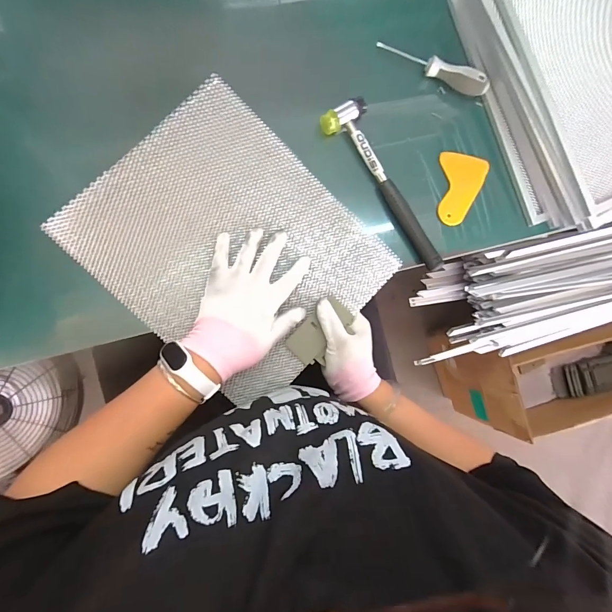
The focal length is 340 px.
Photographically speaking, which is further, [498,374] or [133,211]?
[498,374]

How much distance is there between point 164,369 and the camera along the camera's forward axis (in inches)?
13.70

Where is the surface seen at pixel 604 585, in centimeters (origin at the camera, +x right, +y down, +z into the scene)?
(16.5, 15.4, 18.9)

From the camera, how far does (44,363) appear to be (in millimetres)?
899

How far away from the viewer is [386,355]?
2.058 ft

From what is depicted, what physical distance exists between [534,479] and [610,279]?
46.3 centimetres

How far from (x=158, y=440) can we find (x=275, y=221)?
0.913 ft

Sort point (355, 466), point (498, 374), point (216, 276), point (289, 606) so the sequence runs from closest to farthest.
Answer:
1. point (289, 606)
2. point (355, 466)
3. point (216, 276)
4. point (498, 374)

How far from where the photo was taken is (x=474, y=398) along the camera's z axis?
909 millimetres

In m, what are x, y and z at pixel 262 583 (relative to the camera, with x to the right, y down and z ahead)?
(-0.026, 0.167, 0.207)

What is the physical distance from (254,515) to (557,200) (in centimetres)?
51.6

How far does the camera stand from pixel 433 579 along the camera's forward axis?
0.21 metres

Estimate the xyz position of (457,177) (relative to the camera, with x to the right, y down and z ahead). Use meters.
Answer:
(0.204, -0.174, 0.462)

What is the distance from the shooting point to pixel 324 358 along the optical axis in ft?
1.41

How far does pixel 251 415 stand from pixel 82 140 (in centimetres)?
77.4

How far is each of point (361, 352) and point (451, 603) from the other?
0.26 meters

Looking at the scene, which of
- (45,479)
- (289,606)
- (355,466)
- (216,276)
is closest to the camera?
(289,606)

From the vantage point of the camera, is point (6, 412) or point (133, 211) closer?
point (133, 211)

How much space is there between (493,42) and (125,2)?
62.6cm

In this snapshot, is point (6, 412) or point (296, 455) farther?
point (6, 412)

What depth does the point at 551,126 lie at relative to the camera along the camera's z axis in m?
0.43

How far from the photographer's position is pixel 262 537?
0.741ft

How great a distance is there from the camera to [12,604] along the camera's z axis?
8.19 inches
